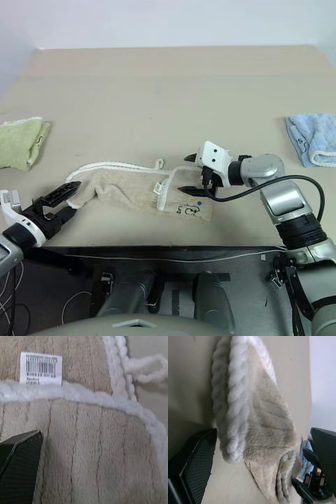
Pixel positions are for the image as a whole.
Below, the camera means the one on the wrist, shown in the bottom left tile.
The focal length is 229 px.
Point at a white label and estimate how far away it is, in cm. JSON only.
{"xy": [41, 367], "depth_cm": 12.9}
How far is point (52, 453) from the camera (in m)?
0.097
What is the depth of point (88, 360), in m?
0.145
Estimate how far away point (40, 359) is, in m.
0.132
